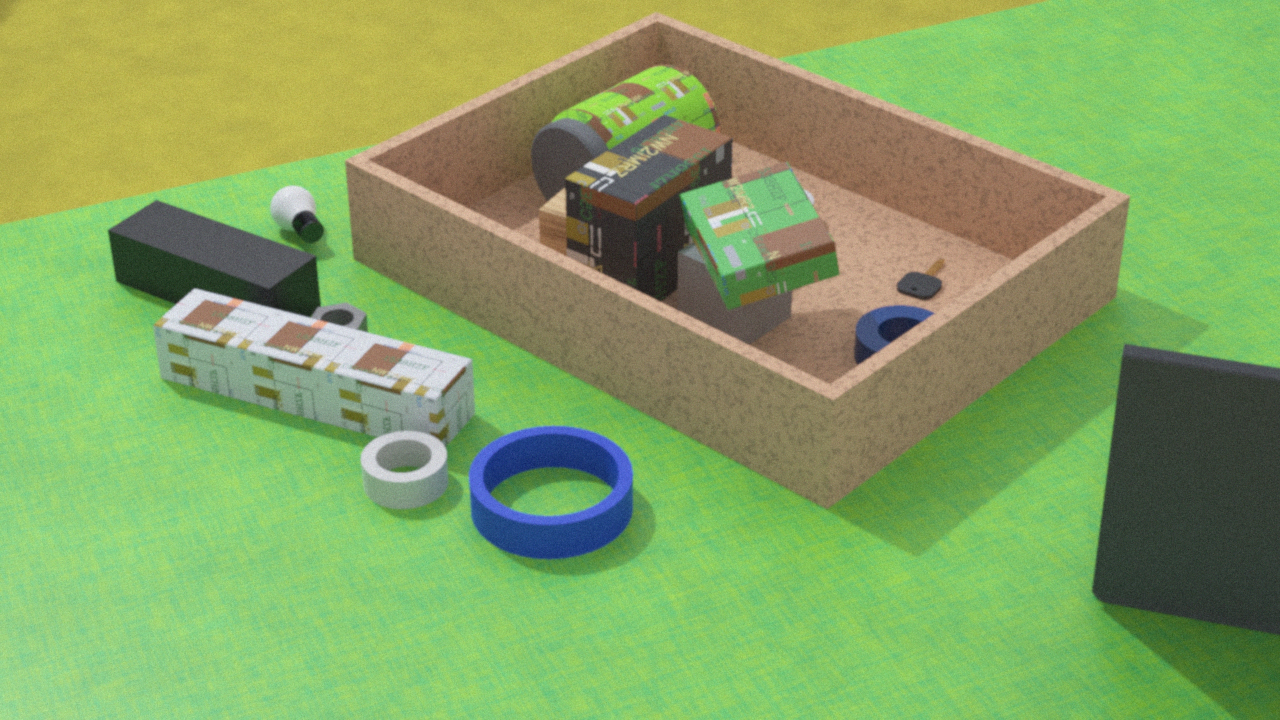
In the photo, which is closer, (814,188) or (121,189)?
(814,188)

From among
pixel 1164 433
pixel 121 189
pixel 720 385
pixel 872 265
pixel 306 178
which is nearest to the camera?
pixel 1164 433

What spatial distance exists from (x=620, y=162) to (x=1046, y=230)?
0.921 feet

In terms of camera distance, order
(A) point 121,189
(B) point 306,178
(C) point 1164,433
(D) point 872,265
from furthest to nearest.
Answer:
1. (A) point 121,189
2. (B) point 306,178
3. (D) point 872,265
4. (C) point 1164,433

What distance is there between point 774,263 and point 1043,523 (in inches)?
8.72

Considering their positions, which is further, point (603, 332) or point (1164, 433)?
point (603, 332)

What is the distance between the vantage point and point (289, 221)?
4.808ft

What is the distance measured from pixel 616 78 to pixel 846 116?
0.180 meters

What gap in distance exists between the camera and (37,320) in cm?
139.6

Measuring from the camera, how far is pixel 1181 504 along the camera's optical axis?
1.080 meters

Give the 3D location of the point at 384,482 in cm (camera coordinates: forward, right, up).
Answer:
(122.6, -14.3, -6.8)

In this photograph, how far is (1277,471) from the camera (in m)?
1.040

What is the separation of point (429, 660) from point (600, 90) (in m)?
0.565

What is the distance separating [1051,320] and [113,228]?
0.600 m

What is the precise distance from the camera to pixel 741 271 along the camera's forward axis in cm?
129.7

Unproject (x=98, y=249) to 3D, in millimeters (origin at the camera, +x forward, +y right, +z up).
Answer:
(1468, -362, 74)

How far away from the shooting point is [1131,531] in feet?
3.639

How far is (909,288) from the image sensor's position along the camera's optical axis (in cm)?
141.4

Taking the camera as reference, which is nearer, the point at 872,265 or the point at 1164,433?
the point at 1164,433

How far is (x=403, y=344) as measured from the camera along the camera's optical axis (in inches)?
51.20

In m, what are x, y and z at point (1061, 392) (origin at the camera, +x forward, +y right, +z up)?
(1.328, 0.255, -0.020)

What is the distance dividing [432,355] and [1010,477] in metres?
0.343

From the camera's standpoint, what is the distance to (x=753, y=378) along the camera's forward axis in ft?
4.033
